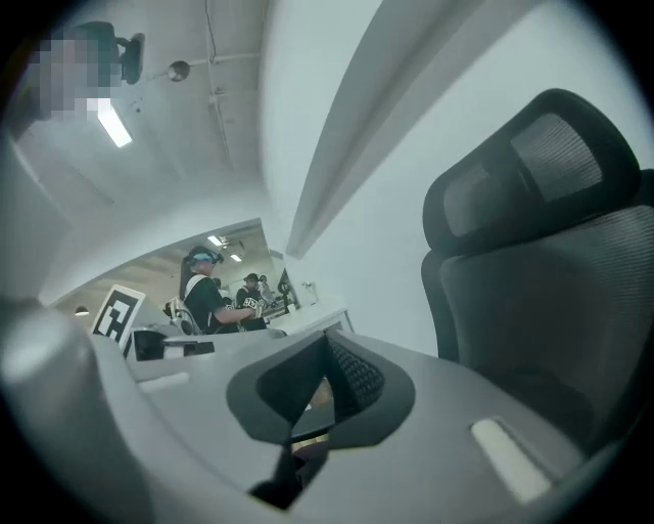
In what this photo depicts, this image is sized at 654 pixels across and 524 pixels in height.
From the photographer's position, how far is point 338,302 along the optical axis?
1238 millimetres

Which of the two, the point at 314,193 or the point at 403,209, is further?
the point at 314,193

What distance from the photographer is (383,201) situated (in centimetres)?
52.4

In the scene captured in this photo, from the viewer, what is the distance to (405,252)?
507mm

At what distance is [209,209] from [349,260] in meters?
2.280

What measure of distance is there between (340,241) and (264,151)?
1.477m

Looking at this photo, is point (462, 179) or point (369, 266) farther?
point (369, 266)

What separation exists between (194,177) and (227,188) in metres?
0.663

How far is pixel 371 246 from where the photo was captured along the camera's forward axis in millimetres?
673

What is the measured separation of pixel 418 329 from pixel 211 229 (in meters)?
2.545

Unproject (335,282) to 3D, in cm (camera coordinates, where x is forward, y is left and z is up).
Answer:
(117.5, -6.3, -18.6)

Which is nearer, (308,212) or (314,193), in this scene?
(314,193)

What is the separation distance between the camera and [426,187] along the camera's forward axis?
360mm

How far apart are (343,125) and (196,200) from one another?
8.403ft

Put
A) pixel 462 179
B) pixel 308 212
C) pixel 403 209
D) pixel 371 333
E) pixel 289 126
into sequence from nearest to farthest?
pixel 462 179 → pixel 403 209 → pixel 289 126 → pixel 371 333 → pixel 308 212

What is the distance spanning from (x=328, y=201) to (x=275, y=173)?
2.384 feet

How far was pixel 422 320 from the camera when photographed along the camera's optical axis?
0.509 metres

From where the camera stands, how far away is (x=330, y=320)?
1077 millimetres

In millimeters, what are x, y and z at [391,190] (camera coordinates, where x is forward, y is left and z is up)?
(474, -217, 228)

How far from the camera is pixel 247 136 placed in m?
1.640

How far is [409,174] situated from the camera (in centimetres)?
39.2

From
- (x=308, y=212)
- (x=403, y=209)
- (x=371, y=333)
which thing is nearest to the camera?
(x=403, y=209)

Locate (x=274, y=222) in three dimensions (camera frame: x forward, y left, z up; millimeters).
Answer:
(2139, 770, 523)
